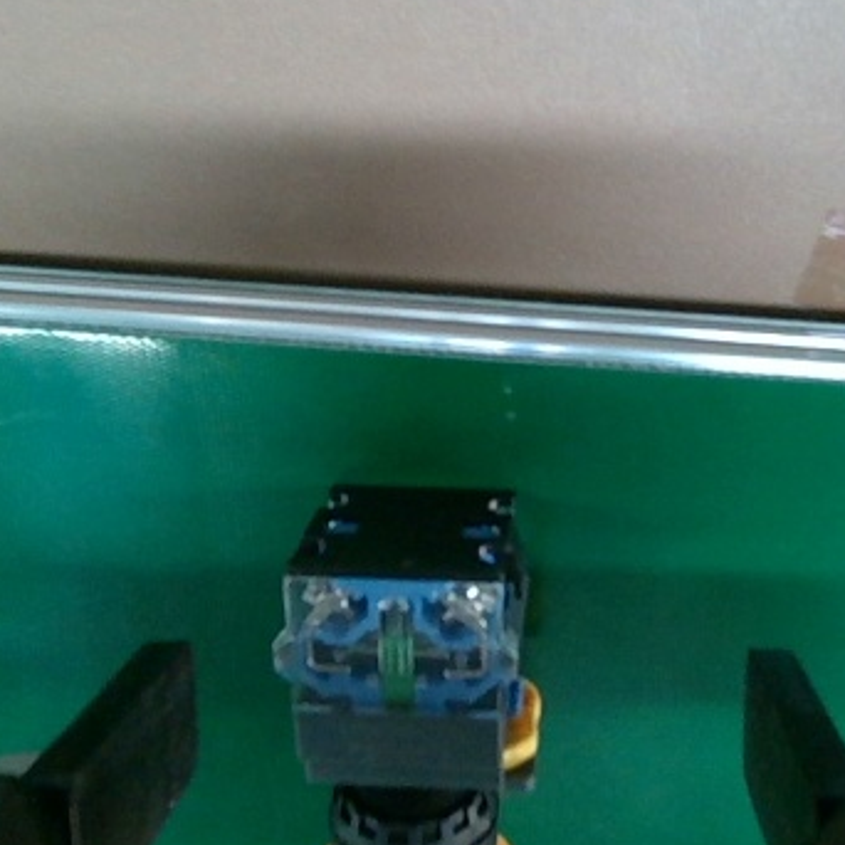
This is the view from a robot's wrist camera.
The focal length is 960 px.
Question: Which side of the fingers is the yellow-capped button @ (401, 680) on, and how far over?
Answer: Something like 1.2 centimeters to the left.

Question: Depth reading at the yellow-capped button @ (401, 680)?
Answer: It's about 15.3 centimeters away.

